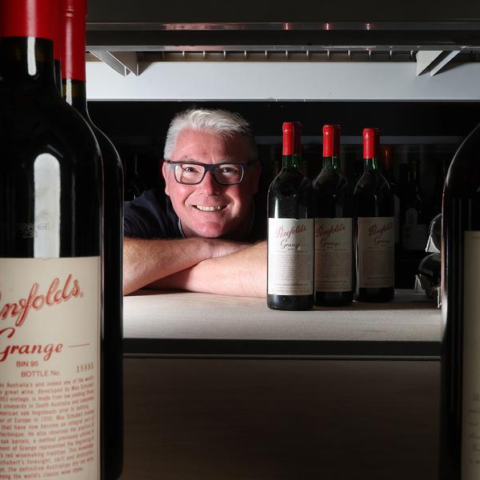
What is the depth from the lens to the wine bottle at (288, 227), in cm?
112.7
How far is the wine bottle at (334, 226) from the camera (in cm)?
116.6
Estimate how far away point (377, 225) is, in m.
1.21
